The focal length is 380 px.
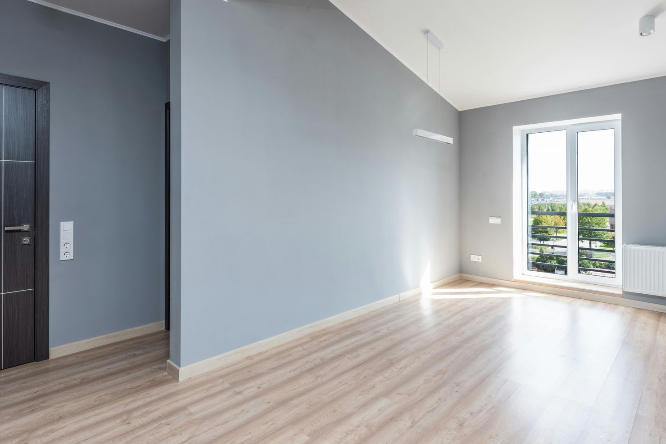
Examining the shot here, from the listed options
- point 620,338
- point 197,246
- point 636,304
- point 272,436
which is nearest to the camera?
point 272,436

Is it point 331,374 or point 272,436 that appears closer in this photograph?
point 272,436

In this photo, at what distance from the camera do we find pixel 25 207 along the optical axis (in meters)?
3.18

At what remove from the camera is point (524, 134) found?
5.94 metres

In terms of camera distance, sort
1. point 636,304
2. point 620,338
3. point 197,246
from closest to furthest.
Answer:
point 197,246 → point 620,338 → point 636,304

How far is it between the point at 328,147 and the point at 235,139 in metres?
1.15

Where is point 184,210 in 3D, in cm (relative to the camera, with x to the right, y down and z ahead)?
(-111, -10, 293)

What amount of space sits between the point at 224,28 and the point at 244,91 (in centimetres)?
52

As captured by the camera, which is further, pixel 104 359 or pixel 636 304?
pixel 636 304

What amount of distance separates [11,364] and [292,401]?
7.59 ft

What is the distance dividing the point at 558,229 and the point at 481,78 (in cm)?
256

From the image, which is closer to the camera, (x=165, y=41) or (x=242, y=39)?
(x=242, y=39)

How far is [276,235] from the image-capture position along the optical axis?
142 inches

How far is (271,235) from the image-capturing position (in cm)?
357

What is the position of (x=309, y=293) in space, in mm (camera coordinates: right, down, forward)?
(-232, 724, 3988)

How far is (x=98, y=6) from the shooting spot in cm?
319

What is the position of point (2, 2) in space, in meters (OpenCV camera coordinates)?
(-2.54, -1.70, 2.94)

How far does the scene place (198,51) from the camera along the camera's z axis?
294cm

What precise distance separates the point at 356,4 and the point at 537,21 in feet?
6.20

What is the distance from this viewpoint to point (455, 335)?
3938mm

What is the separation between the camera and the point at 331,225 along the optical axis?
418 centimetres

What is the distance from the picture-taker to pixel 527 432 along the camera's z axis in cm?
234

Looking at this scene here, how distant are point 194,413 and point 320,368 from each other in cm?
102
